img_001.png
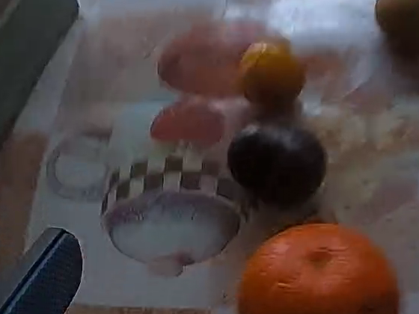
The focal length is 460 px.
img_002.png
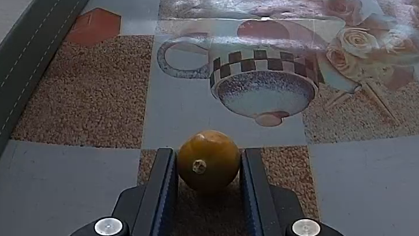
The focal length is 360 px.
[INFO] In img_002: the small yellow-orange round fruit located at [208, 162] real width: 21 millimeters
